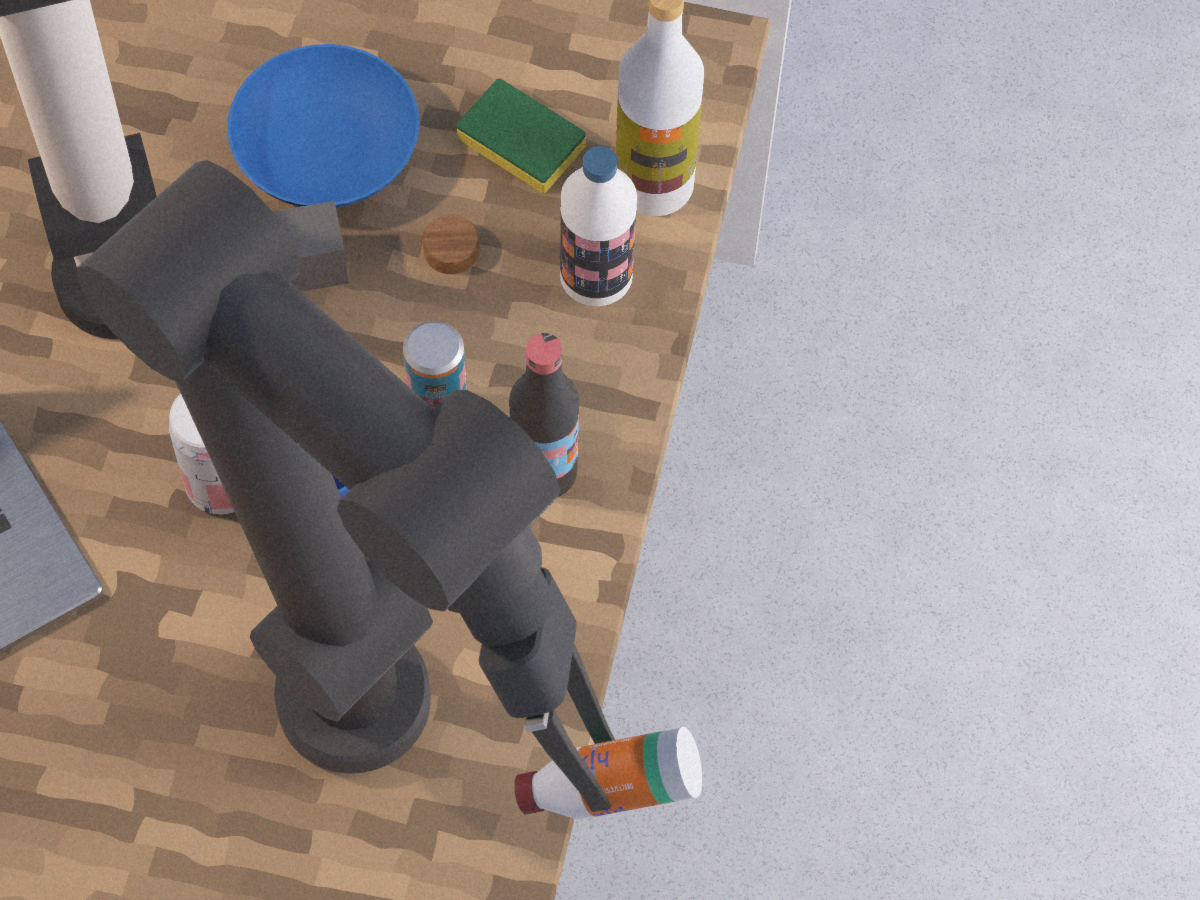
point (649, 702) or the can seen at (434, 361) in front: the can seen at (434, 361)
camera depth of the bottle seen at (660, 112): 2.43 m
depth to the bowl seen at (323, 125): 2.62 m
extra camera distance point (771, 450) compared to point (55, 529): 0.74 m
range to point (317, 359): 1.78 m
point (569, 280) observed depth: 2.52 m
Euclidean the bowl seen at (323, 125)–the can seen at (434, 361): 0.37 m
point (302, 899) depth: 2.29 m
